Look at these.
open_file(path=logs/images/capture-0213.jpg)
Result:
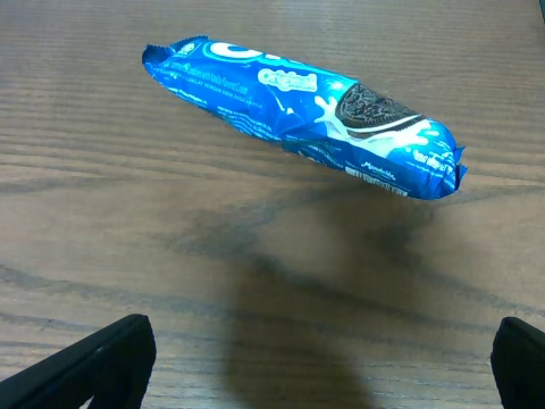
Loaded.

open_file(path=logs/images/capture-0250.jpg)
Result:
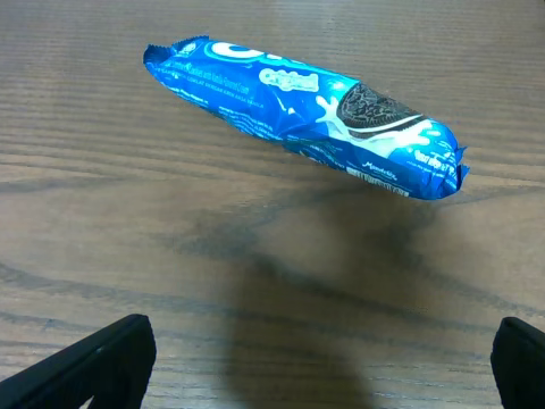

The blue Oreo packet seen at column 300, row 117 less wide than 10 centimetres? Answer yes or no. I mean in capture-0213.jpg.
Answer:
Yes
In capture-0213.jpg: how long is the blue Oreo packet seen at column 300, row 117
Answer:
Somewhere around 18.4 centimetres.
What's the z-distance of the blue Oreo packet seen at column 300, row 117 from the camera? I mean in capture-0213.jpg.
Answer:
Depth: 19.4 centimetres.
